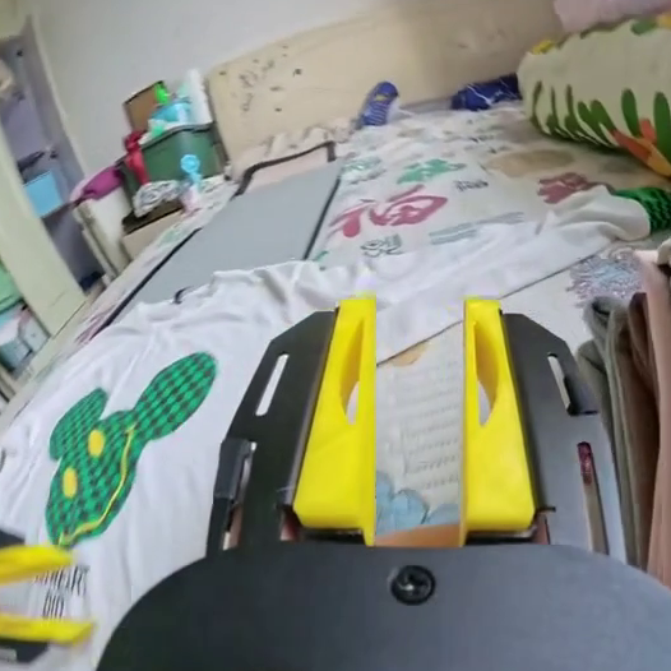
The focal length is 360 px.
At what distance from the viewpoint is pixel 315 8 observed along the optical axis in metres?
2.817

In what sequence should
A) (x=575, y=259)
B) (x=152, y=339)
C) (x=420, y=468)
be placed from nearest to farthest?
(x=420, y=468) → (x=575, y=259) → (x=152, y=339)

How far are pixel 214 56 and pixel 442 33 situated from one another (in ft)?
8.119

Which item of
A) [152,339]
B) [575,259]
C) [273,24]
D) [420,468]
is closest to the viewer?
[420,468]

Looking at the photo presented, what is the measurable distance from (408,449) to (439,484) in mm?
72

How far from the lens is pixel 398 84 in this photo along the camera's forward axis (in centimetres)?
308.4

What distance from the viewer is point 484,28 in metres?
2.596

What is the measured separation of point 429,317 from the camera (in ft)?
2.301

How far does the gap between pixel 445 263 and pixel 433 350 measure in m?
0.310

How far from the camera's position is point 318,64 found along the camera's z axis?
312.7 cm

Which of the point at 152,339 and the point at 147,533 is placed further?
the point at 152,339

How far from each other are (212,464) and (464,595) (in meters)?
0.549

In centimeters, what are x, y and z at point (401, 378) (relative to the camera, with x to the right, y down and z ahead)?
(11.1, 7.4, 60.9)

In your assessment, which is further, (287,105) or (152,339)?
(287,105)

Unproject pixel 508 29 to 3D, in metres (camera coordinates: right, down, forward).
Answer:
(1.599, -3.112, 2.538)

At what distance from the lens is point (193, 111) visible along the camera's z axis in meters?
3.231

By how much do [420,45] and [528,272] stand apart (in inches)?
138.23

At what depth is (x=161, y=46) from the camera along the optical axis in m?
3.189

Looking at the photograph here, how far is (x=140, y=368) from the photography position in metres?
0.864

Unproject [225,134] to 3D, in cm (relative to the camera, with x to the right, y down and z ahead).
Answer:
(-133.5, -220.6, 365.9)

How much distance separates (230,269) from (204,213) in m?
1.334

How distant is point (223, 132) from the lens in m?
3.641

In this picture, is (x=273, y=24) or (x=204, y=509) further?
(x=273, y=24)
